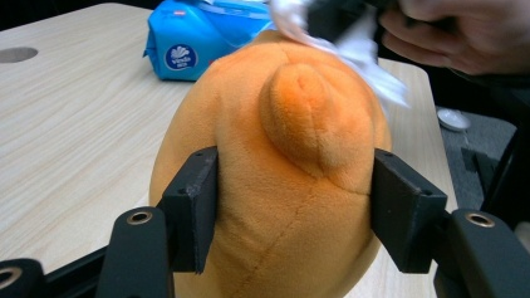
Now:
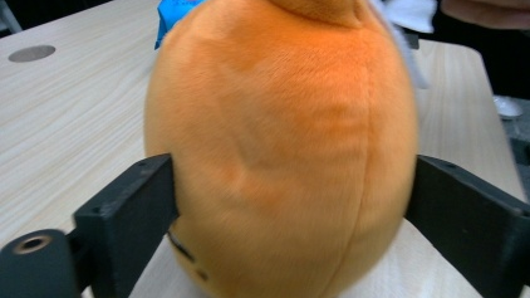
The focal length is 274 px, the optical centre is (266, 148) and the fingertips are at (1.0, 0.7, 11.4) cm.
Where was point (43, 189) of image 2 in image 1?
[41, 182]
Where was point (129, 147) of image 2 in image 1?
[122, 146]
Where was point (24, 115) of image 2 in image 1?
[13, 114]
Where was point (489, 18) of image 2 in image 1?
[415, 55]
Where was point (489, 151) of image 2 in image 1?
[429, 153]
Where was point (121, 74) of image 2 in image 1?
[108, 79]
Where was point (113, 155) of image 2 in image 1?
[107, 152]
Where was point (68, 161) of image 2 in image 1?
[63, 158]
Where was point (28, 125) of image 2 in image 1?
[18, 123]
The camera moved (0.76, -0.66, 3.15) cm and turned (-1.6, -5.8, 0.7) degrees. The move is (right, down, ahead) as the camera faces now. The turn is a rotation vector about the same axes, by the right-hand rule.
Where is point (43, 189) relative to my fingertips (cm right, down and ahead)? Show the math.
In image 1: (41, 182)
Lens distortion: small
Without the rotation = (41, 182) rotated by (1.6, 5.8, -0.7) degrees = (85, 174)
Parallax in x = 85 - 43 = 42 px
Pixels from centre = 85 - 266 = -181 px
Depth = (focal length * move right - pixels from centre * move ahead) / parallax = (274 * 0.76 - (-181) * 3.15) / 42 = (208.24 - (-570.15)) / 42 = 778.39 / 42 = 18.5 cm
Right of the camera ~ -15.3 cm
Down from the camera ~ 2.8 cm
Offset = (right, down, depth) - fingertips = (-15.3, 2.8, 18.5) - (1.0, 0.7, 11.4) = (-16.3, 2.1, 7.1) cm
Between the fingers? no
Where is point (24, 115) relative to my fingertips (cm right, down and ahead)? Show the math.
In image 1: (13, 114)
Lens distortion: small
Without the rotation = (13, 114) rotated by (1.6, 5.8, -0.7) degrees = (59, 112)
Parallax in x = 59 - 24 = 35 px
Pixels from centre = 59 - 266 = -207 px
Depth = (focal length * move right - pixels from centre * move ahead) / parallax = (274 * 0.76 - (-207) * 3.15) / 35 = (208.24 - (-652.05)) / 35 = 860.29 / 35 = 24.6 cm
Right of the camera ~ -22.0 cm
Down from the camera ~ -3.1 cm
Offset = (right, down, depth) - fingertips = (-22.0, -3.1, 24.6) - (1.0, 0.7, 11.4) = (-23.0, -3.8, 13.2) cm
Between the fingers? no
